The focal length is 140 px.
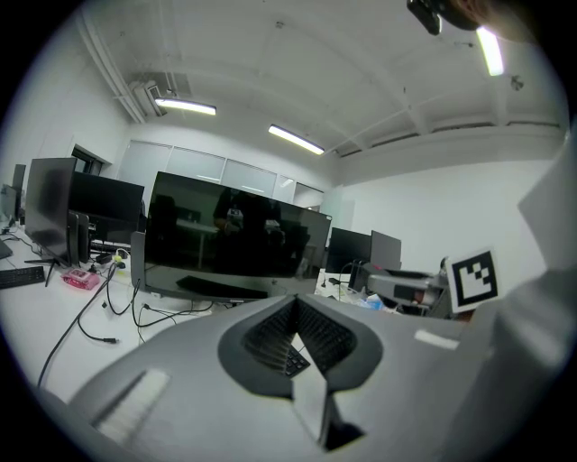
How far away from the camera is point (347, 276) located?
1188mm

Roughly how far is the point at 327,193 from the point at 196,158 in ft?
10.309

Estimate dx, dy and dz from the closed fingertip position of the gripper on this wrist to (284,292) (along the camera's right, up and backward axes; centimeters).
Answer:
(-2.8, -18.1, -36.5)

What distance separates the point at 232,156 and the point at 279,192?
128.0 centimetres

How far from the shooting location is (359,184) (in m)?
2.952

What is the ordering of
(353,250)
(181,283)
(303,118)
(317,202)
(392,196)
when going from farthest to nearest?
1. (317,202)
2. (303,118)
3. (392,196)
4. (353,250)
5. (181,283)

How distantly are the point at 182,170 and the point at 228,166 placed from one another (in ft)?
3.042

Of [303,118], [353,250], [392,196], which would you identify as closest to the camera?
[353,250]

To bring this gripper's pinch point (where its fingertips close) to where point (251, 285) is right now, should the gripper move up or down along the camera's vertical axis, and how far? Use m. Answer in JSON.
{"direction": "down", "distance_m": 0.131}

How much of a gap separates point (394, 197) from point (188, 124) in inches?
171.65

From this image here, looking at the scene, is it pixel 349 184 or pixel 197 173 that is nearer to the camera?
pixel 197 173

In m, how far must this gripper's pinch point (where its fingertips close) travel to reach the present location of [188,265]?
0.377

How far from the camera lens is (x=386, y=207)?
7.456 feet

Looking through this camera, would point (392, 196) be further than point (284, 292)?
Yes

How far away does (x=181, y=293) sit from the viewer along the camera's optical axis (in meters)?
0.326

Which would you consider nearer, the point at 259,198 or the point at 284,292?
the point at 259,198

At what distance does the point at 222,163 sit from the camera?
2.444 metres

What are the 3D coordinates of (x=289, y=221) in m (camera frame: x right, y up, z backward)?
(0.000, 0.027, -0.454)

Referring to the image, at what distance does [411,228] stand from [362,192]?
4.472 feet

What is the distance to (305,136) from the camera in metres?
2.834

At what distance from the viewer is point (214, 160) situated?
236.8 cm

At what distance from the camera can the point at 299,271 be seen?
0.492m

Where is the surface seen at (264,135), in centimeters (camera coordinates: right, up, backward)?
(-57.7, 215.3, -272.9)

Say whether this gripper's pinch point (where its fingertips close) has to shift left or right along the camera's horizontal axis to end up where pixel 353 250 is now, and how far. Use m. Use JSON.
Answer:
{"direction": "right", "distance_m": 0.540}

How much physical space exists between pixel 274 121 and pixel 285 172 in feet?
4.397

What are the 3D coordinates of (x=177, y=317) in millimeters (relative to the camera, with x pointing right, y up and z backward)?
(-381, -297, -333)

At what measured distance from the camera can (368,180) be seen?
8.953ft
